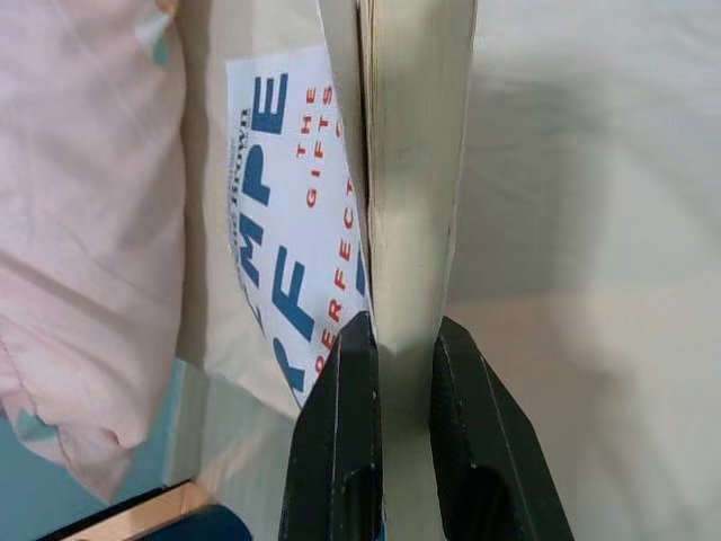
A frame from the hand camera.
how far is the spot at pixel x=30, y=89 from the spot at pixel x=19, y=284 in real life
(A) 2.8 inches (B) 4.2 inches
(B) 4.2 inches
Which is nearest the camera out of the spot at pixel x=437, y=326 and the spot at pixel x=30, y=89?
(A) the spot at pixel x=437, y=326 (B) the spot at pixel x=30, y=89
(A) the spot at pixel x=437, y=326
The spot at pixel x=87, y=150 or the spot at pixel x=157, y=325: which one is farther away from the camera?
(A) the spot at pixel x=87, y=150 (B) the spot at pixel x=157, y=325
(B) the spot at pixel x=157, y=325
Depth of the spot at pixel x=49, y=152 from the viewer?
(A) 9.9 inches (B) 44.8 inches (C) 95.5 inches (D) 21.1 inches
(A) 9.9 inches
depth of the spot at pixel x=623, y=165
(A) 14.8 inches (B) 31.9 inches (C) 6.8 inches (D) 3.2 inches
(C) 6.8 inches
